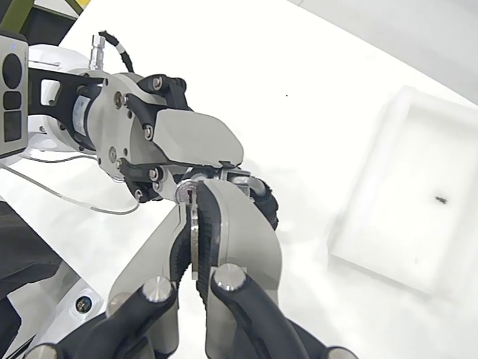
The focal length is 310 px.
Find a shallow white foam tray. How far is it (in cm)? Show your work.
Location: (416, 221)
Edges: (392, 279), (461, 105)
Size in pixels = sqrt((461 - 392)^2 + (279 - 105)^2) = 187 px
Physical size ≈ 25.8 cm
Depth = focal length * physical size / size in pixels = 310 * 25.8 / 187 = 42.8 cm
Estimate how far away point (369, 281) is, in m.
0.44
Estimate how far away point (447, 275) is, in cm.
40.2
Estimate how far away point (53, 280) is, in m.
1.25
